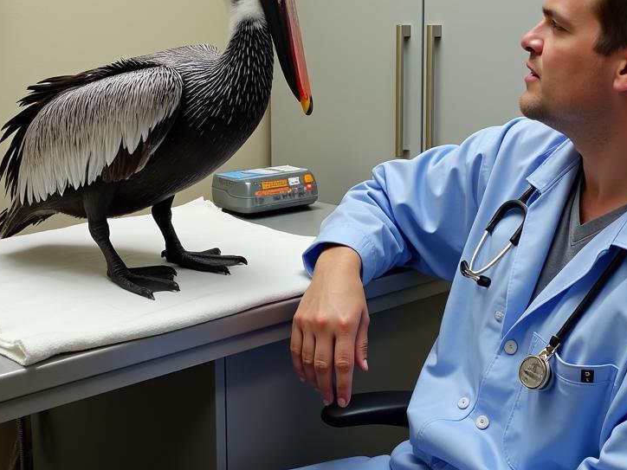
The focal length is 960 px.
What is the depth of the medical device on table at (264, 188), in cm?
206.6
